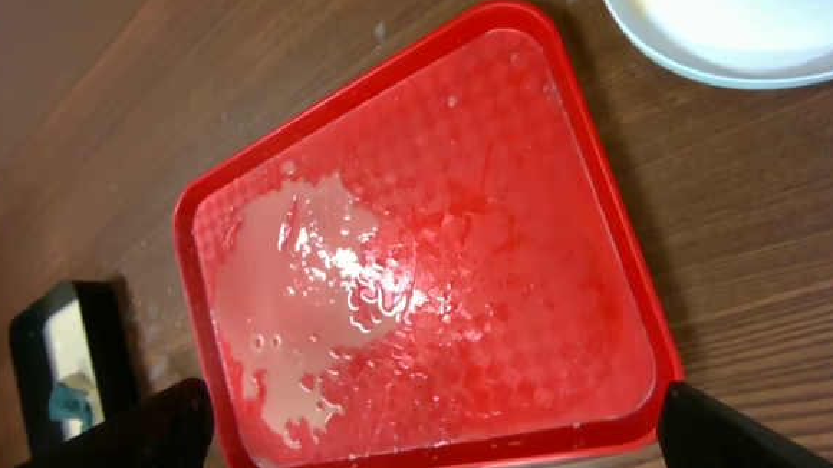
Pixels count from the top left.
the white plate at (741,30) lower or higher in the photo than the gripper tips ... higher
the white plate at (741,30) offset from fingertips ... right: 6.7in, up: 2.6in, forward: 8.3in
